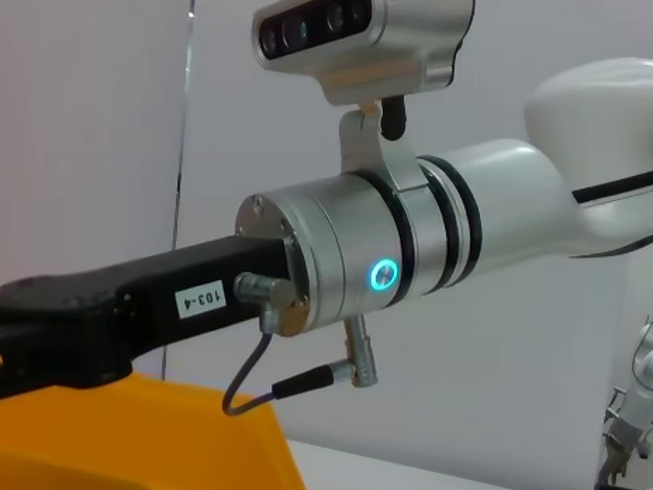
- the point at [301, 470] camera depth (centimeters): 69.9
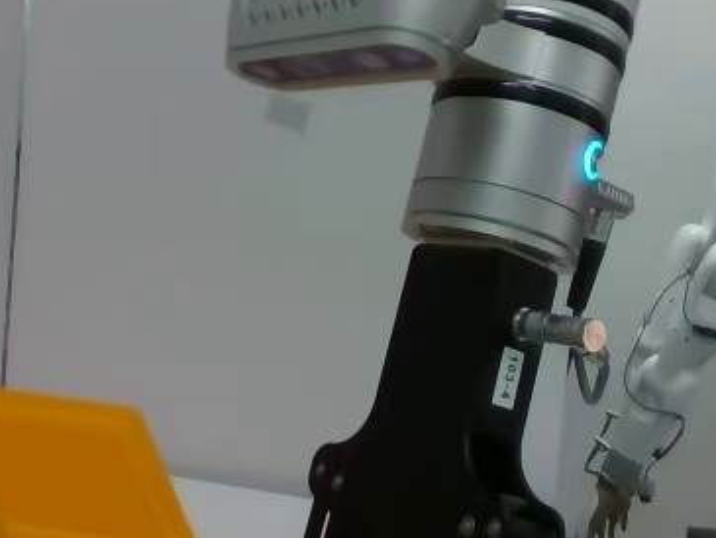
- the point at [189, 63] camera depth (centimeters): 82.0
